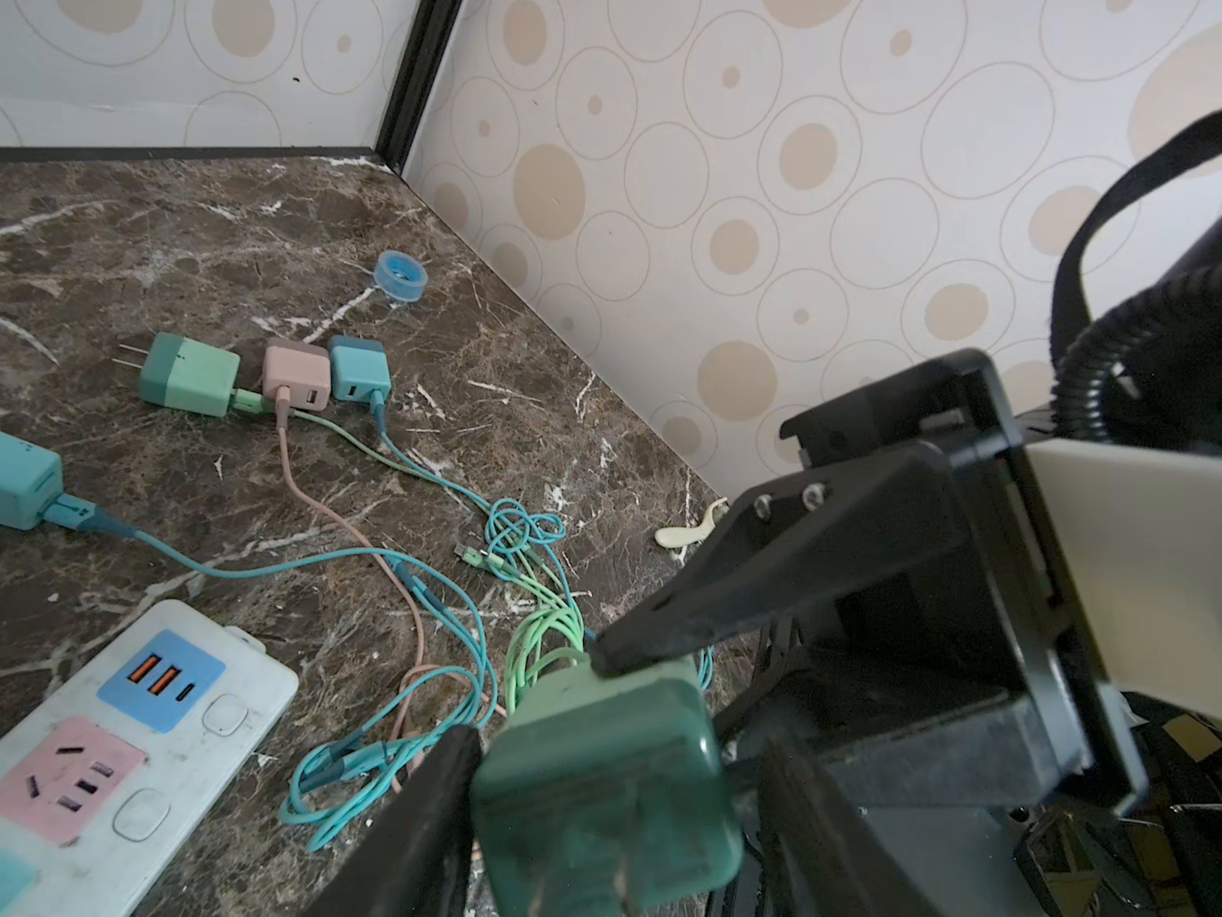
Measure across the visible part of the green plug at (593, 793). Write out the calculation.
True span ≈ 3.9 cm
Endpoints: (473, 826), (721, 760)
Span in pixels = sqrt((721 - 473)^2 + (826 - 760)^2) = 257 px
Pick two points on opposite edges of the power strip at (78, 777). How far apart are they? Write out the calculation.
True span ≈ 8.2 cm
Endpoints: (25, 717), (161, 873)
Span in pixels = sqrt((161 - 25)^2 + (873 - 717)^2) = 207 px
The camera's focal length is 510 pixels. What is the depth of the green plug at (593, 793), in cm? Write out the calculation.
Distance = focal length * true span / span in pixels = 510 * 3.9 / 257 = 7.7 cm
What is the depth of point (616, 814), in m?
0.078
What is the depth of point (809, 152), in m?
0.542
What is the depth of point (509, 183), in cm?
67.6
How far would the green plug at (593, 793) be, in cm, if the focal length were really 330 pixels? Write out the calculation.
Distance = focal length * true span / span in pixels = 330 * 3.9 / 257 = 5.0 cm
